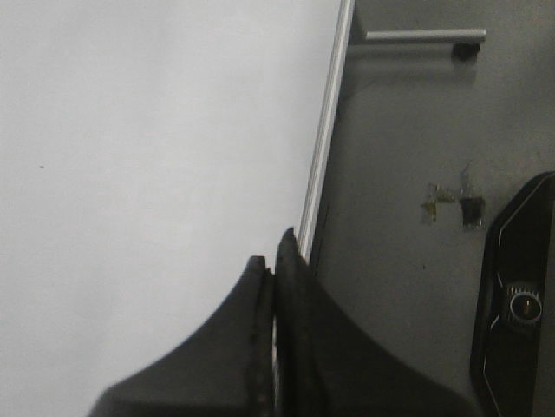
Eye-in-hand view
Query: Pixel (x=380, y=205) and pixel (x=1, y=163): which one is nearer to the camera?
Result: Pixel (x=1, y=163)
Query: Between pixel (x=303, y=366) and pixel (x=22, y=383), which is at greater depth?
Result: Pixel (x=22, y=383)
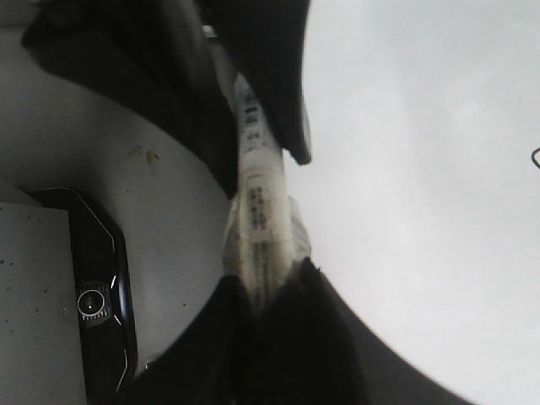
Query: Pixel (x=71, y=315) and pixel (x=284, y=234): which one is nearer to the camera?
Result: Pixel (x=284, y=234)
Query: Between pixel (x=218, y=229) and pixel (x=248, y=354), which is at greater depth?
Result: Pixel (x=218, y=229)
